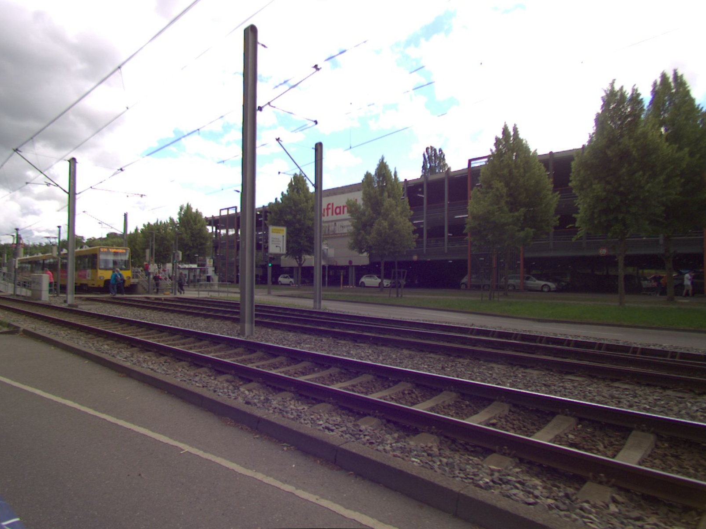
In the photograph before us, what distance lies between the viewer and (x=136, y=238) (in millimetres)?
73144

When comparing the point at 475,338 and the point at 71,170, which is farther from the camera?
the point at 71,170

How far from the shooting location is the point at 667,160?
69.5ft

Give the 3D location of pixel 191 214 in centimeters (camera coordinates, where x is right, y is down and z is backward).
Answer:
(-2207, -657, -5866)

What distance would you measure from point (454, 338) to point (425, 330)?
758 mm

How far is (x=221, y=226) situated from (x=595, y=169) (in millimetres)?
58594

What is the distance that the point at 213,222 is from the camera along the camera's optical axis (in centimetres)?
7173

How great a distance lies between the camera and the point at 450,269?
6727 centimetres

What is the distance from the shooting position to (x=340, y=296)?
33141 mm

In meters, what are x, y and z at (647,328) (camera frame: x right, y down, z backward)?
(10.44, 2.23, -16.42)

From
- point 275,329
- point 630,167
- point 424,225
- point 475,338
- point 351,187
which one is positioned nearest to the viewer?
point 475,338

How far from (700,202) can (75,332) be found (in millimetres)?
27637

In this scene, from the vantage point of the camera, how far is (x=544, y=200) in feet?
93.6

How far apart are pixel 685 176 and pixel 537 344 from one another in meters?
19.8

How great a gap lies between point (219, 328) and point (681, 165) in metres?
21.6

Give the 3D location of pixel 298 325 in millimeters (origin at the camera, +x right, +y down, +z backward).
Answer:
(-1437, 1532, -11418)

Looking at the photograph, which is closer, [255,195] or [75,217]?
[255,195]

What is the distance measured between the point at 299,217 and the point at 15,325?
31.9m

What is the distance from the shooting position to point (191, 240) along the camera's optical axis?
58.3 m

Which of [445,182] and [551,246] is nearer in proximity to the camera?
[551,246]

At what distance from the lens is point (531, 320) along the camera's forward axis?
64.6 ft

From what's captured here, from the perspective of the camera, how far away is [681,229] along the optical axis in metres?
25.5

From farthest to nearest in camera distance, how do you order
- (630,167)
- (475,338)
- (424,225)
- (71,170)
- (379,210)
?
(424,225) > (379,210) > (71,170) > (630,167) > (475,338)
